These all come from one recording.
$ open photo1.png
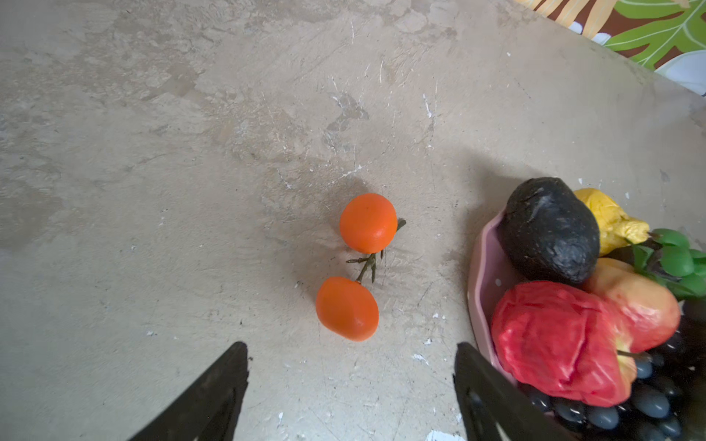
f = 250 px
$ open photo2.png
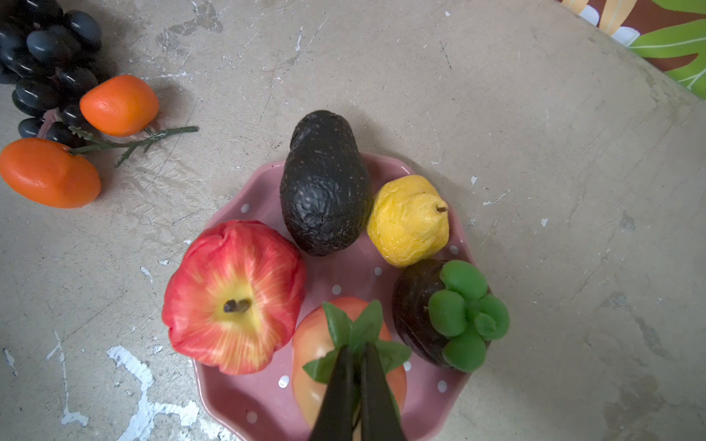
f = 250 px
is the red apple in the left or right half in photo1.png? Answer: right
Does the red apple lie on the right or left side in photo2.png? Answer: left
